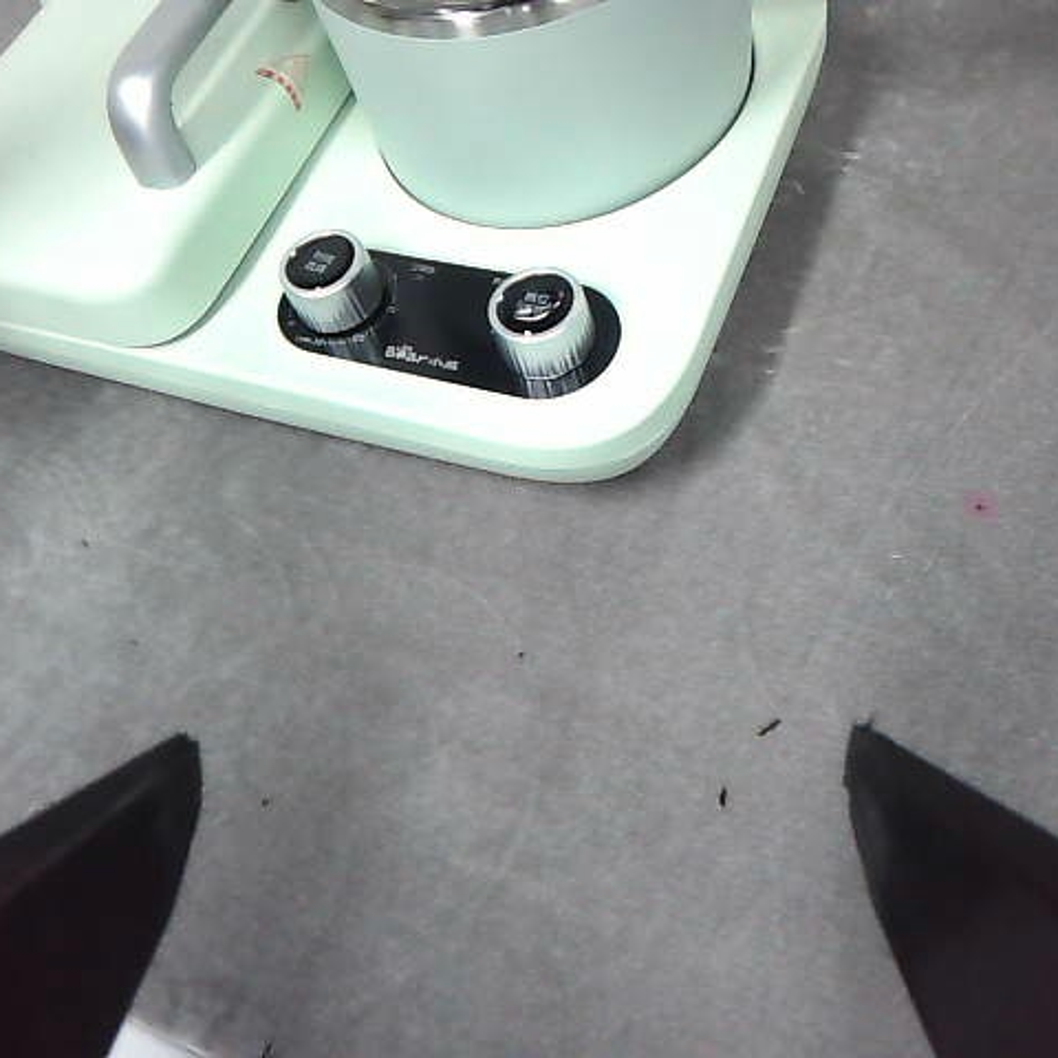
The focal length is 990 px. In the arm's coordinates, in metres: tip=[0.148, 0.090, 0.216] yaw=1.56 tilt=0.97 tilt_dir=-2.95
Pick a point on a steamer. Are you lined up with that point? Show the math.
Steamer: pixel (538, 111)
Where the gripper would land if it went straight down: (715, 997)
Offset right in the picture ≈ -0.019 m
Offset up in the picture ≈ 0.252 m
Picture right, in the arm's axes = (cos(yaw), sin(yaw)) = (cos(1.56), sin(1.56)) = (0.011, 1.000)
Picture up, in the arm's axes = (-sin(yaw), cos(yaw)) = (-1.000, 0.011)
Move = offset right * picture right + offset up * picture up = -0.019 * (0.011, 1.000) + 0.252 * (-1.000, 0.011) = (-0.252, -0.016) m
Target = tip + move = (0.148, 0.090) + (-0.252, -0.016) = (-0.104, 0.074) m
Length of the move = sqrt((-0.252)^2 + (-0.016)^2) = 0.253 m
Lined up (within 0.02 m)? 0.253 >= 0.02, so no
